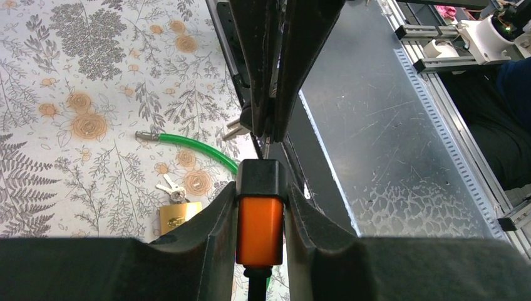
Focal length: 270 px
Tell me how wide the orange-and-black lock cylinder is. I need it in mm. Roughly is fine. Number only.
17

What's your best estimate of how long the orange-and-black lock cylinder is (mm)? Roughly is fine. Number only.
41

I'd like the distance from the camera to the orange-and-black lock cylinder. I need it in mm. Roughly is fine. Number only.
109

